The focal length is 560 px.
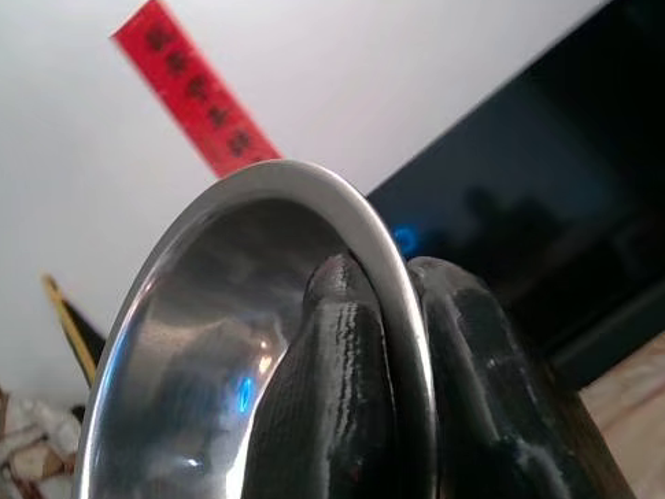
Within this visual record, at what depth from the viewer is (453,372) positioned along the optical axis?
0.215ft

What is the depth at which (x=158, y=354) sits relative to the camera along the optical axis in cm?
16.1

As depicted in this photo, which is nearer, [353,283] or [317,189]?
[353,283]

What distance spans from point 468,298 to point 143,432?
0.119 m

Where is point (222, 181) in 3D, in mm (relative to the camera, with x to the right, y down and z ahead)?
(-28, -17, 141)

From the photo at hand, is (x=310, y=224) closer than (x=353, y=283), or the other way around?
(x=353, y=283)

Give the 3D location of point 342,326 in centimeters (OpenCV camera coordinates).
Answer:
(0.1, 1.0, 6.9)

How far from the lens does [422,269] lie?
82 mm

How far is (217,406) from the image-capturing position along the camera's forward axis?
15.8 cm

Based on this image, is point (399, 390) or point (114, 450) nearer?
point (399, 390)

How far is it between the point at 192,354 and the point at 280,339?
27 millimetres

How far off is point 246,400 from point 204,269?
0.127 feet

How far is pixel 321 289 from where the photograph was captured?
81 mm

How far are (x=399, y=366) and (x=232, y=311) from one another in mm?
92

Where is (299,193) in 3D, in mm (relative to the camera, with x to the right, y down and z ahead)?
(-7, -11, 112)

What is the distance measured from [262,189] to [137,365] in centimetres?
7.1

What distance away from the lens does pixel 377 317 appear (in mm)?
73

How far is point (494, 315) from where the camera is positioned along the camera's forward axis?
70 millimetres

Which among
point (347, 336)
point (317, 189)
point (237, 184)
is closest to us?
point (347, 336)

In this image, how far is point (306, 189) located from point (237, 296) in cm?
5.5

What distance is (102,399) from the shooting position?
158 mm

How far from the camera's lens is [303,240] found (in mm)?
129

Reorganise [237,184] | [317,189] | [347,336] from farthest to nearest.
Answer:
[237,184] > [317,189] > [347,336]
